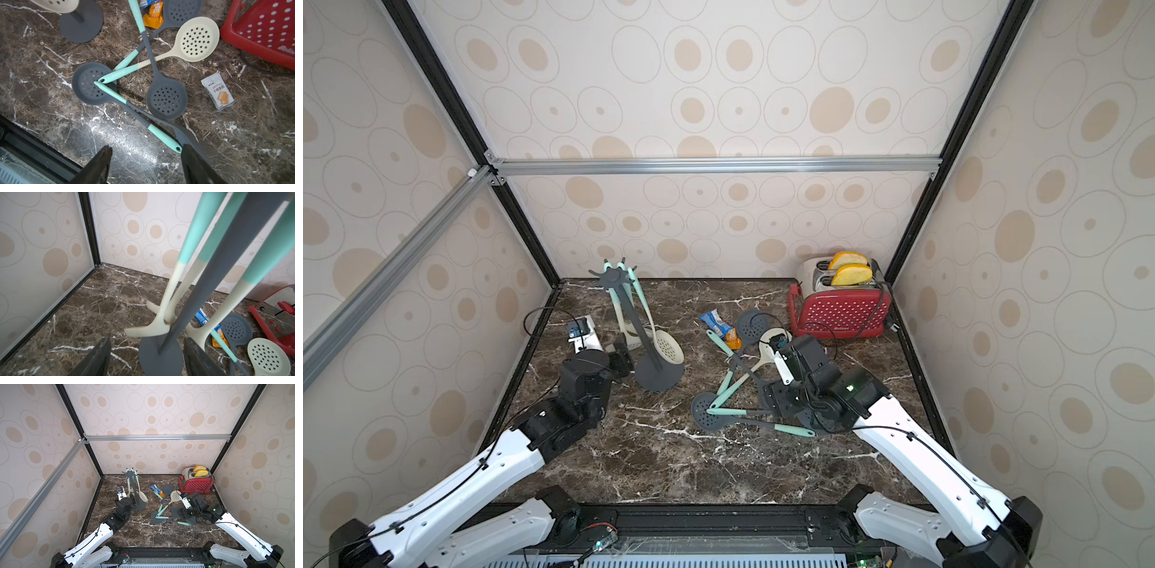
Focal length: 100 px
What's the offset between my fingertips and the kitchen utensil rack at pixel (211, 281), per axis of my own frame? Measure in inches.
right by 2.5, then up by 1.7, then forward by 1.2
